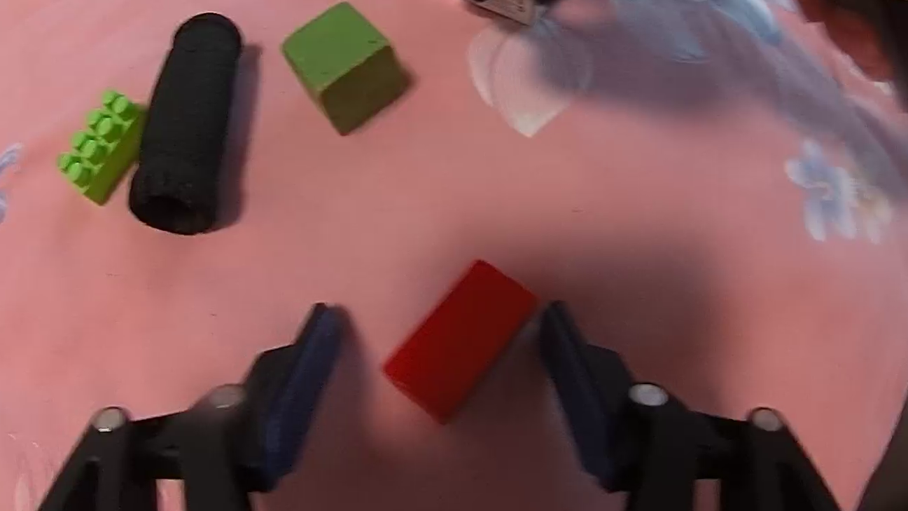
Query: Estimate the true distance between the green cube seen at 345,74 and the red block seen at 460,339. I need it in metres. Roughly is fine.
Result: 0.08 m
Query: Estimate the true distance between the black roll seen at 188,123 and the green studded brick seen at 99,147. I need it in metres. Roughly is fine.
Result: 0.05 m
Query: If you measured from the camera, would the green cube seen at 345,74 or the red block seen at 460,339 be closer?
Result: The red block
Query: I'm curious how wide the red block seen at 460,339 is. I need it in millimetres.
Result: 20 mm
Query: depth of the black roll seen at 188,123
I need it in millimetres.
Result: 123 mm
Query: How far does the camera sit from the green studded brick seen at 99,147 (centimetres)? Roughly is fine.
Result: 13 cm
